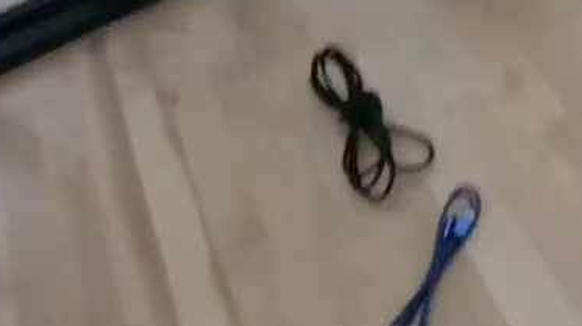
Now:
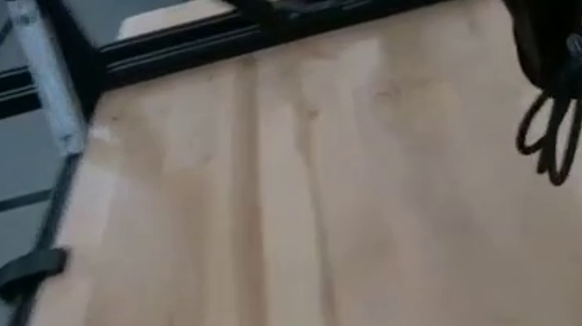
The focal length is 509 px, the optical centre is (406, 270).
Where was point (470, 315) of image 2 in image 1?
[336, 282]
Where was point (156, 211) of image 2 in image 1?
[51, 223]
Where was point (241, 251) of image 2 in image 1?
[138, 251]
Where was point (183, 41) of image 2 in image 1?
[19, 26]
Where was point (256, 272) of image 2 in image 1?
[156, 268]
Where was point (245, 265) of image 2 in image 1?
[145, 264]
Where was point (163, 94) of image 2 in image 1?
[18, 92]
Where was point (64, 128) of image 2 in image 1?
out of view
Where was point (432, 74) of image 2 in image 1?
[276, 38]
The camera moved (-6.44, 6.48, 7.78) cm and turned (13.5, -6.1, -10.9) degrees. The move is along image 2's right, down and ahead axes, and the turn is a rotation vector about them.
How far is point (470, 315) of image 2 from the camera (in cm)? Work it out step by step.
Same point in image 1: (336, 282)
Lens distortion: small
With the camera's turn undone = (336, 282) rotated by (-13.5, 6.1, 10.9) degrees = (377, 395)
Shift in x = 377 - 470 = -93 px
Pixels from centre = 377 - 406 = -29 px
Depth = (focal length * move right - pixels from centre * move ahead) / shift = (509 * (-6.44) - (-29) * 7.78) / (-93) = (-3277.96 - (-225.62)) / (-93) = -3052.34 / (-93) = 32.8 cm
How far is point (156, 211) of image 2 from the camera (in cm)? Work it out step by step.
Same point in image 1: (51, 223)
Lens distortion: small
With the camera's turn undone = (51, 223) rotated by (-13.5, 6.1, 10.9) degrees = (131, 285)
Shift in y = 285 - 211 = 74 px
Pixels from centre = 285 - 270 = 15 px
Depth = (focal length * move down - pixels from centre * move ahead) / shift = (509 * 6.48 - 15 * 7.78) / 74 = (3298.32 - 116.7) / 74 = 3181.62 / 74 = 43.0 cm
